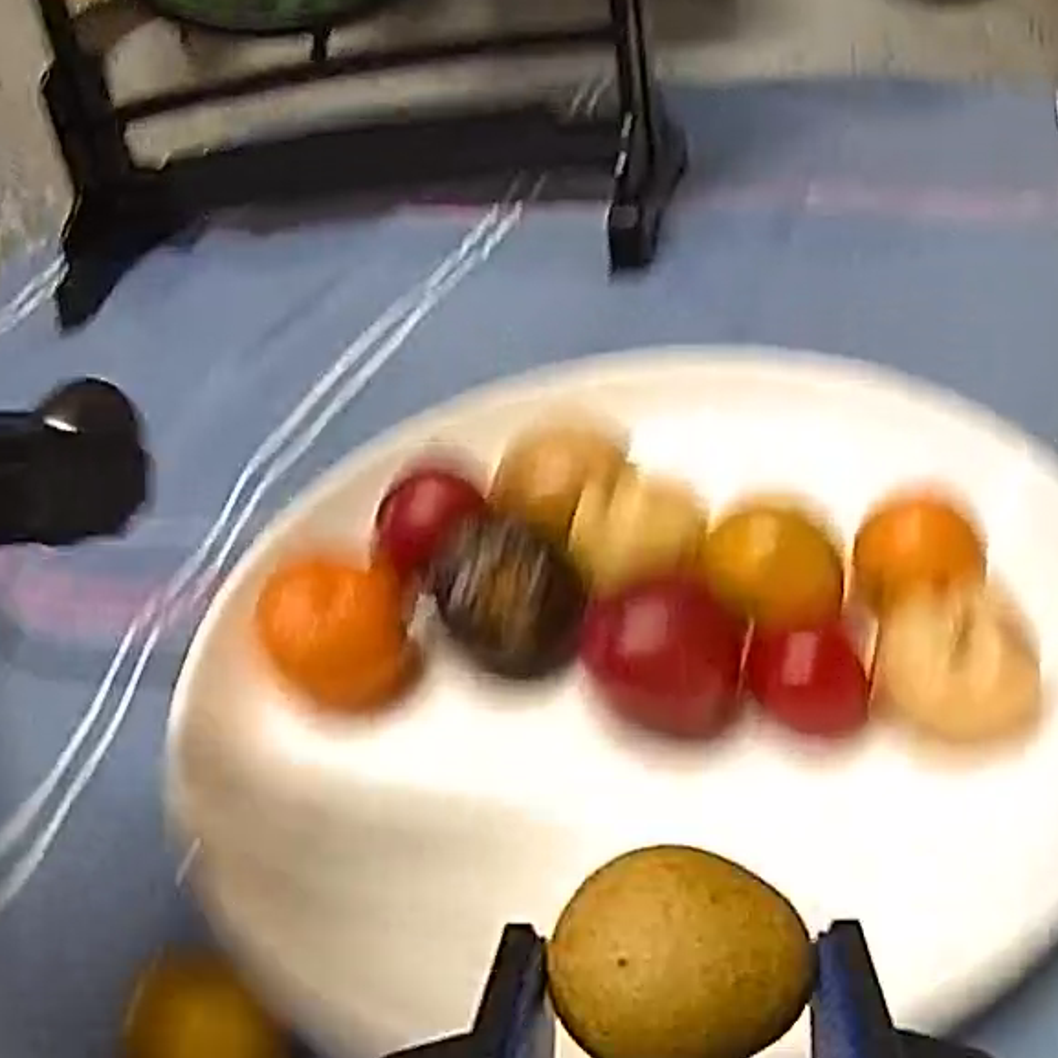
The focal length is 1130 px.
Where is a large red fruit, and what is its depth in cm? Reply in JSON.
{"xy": [657, 644], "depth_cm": 27.0}
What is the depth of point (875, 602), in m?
0.295
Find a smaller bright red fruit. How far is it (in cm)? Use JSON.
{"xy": [809, 677], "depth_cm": 27.3}
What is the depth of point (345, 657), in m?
0.290
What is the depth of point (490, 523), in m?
0.305
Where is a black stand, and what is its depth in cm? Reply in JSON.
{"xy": [127, 206], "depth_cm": 58.7}
